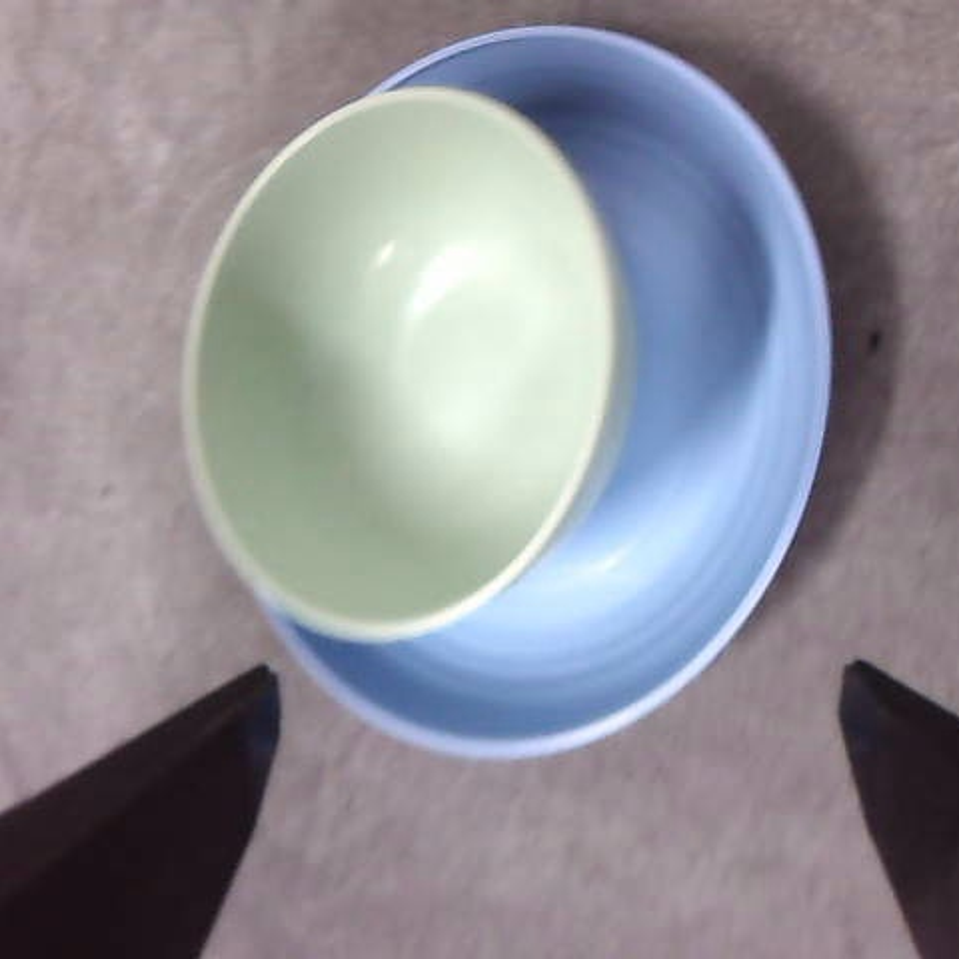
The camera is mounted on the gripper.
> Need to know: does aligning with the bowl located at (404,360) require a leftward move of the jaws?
Yes
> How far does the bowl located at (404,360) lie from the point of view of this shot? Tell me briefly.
Estimated at 29.0 cm.
